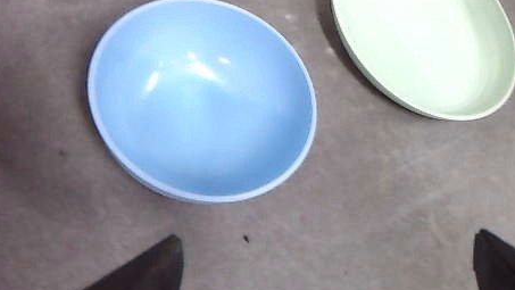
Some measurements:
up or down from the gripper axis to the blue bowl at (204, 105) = Down
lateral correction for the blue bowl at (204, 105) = Left
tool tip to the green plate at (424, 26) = 0.396 m
